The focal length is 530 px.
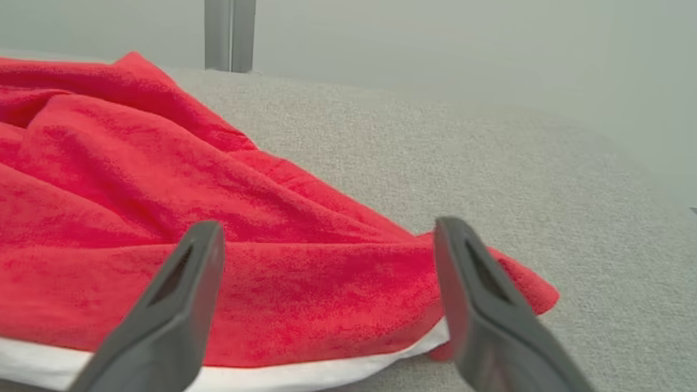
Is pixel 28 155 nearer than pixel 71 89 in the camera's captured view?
Yes

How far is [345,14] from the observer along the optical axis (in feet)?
2.574

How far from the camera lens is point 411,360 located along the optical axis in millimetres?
244

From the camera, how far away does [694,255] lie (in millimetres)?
367

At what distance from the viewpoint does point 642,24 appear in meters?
0.822

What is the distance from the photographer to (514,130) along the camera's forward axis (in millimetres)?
481

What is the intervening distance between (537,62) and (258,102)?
56.8 centimetres

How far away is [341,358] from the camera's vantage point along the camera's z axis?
0.206m

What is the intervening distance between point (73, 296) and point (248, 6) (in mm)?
660

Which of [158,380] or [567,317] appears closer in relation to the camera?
[158,380]

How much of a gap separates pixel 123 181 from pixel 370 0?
63.0 centimetres

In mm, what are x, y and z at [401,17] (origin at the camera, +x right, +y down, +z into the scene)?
(79, -266, 792)

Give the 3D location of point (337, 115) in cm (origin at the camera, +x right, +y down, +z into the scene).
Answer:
(-0.9, -6.7, 43.7)

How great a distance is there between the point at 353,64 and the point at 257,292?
670mm

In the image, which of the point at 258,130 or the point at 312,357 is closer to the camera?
the point at 312,357

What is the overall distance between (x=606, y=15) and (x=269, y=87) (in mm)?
595

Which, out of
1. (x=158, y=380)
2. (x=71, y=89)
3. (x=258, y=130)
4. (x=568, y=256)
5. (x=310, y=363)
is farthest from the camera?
(x=258, y=130)

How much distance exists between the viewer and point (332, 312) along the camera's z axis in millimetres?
209

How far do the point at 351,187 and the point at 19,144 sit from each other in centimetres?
19.0

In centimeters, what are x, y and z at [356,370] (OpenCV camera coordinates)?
(0.3, 6.7, 20.4)

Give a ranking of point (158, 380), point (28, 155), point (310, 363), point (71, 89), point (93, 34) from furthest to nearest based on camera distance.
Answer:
point (93, 34), point (71, 89), point (28, 155), point (310, 363), point (158, 380)

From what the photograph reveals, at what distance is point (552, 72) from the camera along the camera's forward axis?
2.815ft

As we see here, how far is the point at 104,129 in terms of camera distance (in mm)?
245
